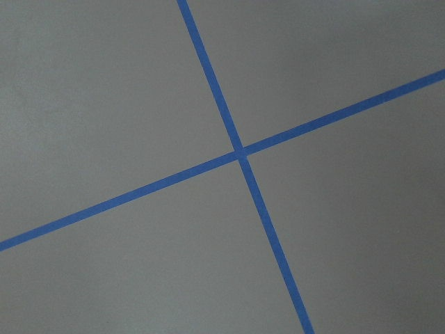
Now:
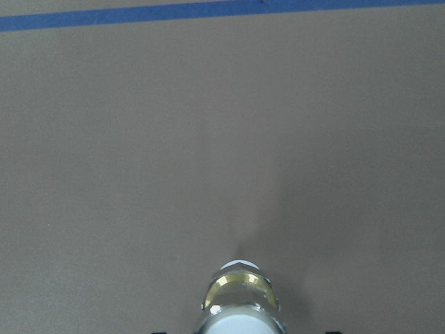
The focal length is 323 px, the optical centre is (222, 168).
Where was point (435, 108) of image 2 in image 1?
out of view
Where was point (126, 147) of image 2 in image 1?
[423, 170]
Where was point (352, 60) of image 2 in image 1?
out of view
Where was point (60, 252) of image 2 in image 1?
[403, 247]
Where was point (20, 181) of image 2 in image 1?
[362, 212]
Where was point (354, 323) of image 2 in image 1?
out of view
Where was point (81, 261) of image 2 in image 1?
[419, 249]
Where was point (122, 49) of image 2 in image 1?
[400, 112]
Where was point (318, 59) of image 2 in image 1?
out of view
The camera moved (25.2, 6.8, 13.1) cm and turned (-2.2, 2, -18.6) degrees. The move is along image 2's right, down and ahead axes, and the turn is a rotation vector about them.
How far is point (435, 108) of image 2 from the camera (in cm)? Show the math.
Match in image 1: out of view, so can't triangulate
Estimated depth ≈ 20.4 cm
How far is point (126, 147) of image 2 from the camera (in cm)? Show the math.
Match in image 1: (423, 170)
Lens distortion: small
Corrected for the turn = (423, 170) rotated by (2.2, -2, 18.6) degrees = (398, 219)
Shift in x = 398 − 126 = 272 px
Pixels from centre = 398 − 222 = 176 px
Depth = (focal length × move right − pixels from centre × move ahead) ÷ shift = (323 × 25.2 − 176 × 13.1) ÷ 272 = (8139.6 − 2305.6) ÷ 272 = 5834 ÷ 272 = 21.4 cm
